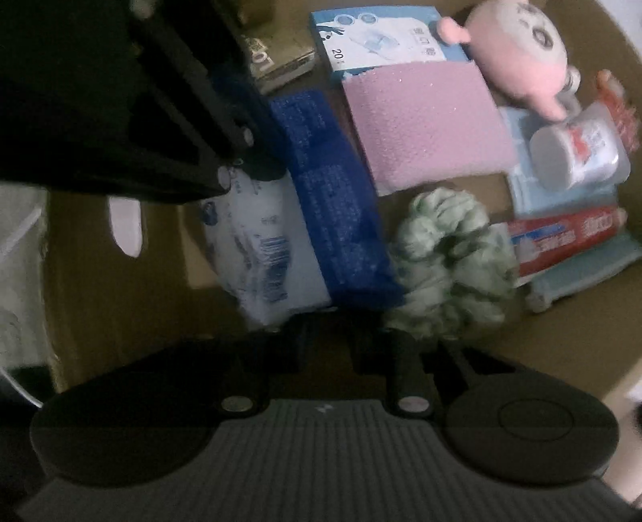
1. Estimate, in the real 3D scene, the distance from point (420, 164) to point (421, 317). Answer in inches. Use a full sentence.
The vector from point (420, 164) to point (421, 317) has a length of 3.4 in.
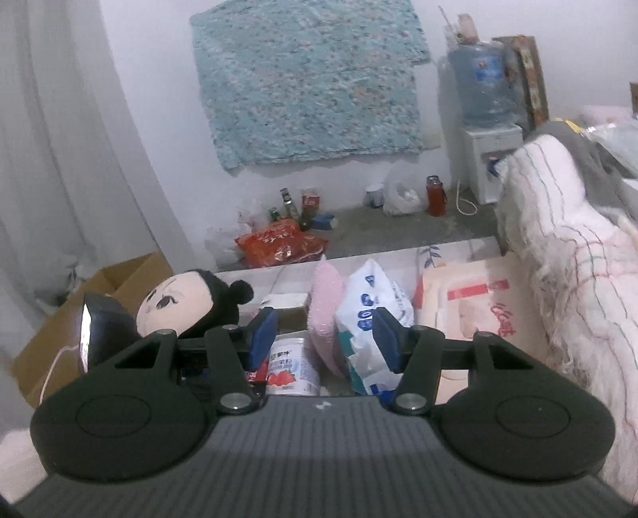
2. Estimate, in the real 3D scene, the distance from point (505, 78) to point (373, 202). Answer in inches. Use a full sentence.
The vector from point (505, 78) to point (373, 202) has a length of 39.3 in.
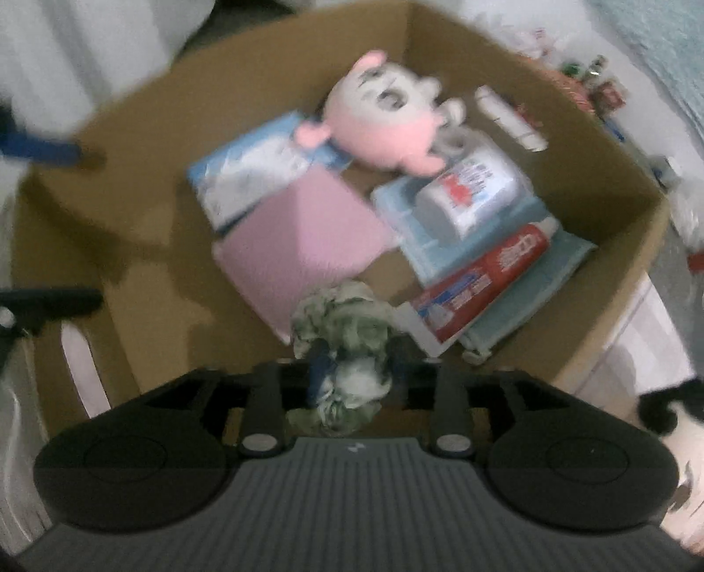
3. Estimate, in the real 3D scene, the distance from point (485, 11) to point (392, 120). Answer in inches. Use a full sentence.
The vector from point (485, 11) to point (392, 120) has a length of 44.8 in.
